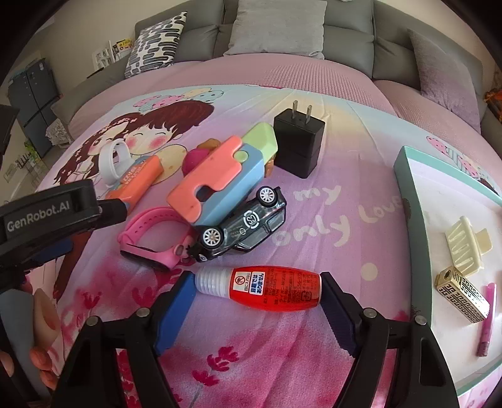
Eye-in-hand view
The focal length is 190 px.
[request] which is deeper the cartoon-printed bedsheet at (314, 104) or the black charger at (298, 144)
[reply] the cartoon-printed bedsheet
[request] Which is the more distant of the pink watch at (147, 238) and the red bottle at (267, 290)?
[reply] the pink watch
